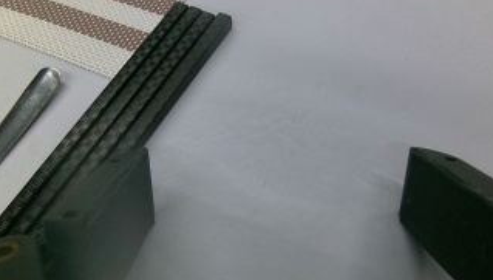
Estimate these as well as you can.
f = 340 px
How far from the camera would you say the point at (397, 209) is? I need it in cm. Roughly is fine.
10cm
Say the depth of the worktop at pixel (384, 54). I need it in cm. Roughly is fine.
13cm
distance camera the point at (155, 265)
I need it in cm. Roughly is fine.
10cm
The point at (481, 237) and the point at (244, 33): which of them is farther from the lens?
the point at (244, 33)
Let me know the depth of the point at (122, 6). I need it in cm. Roughly is fine.
15cm
camera to the point at (409, 213) distance pls
I need it in cm. Roughly is fine.
10cm
Using depth, how far is the worktop at pixel (384, 54) from the point at (122, 6)? I need it in cm. Roughly is fine.
11cm
distance the point at (409, 213) and the point at (481, 237)
I need it in cm. Roughly is fine.
3cm
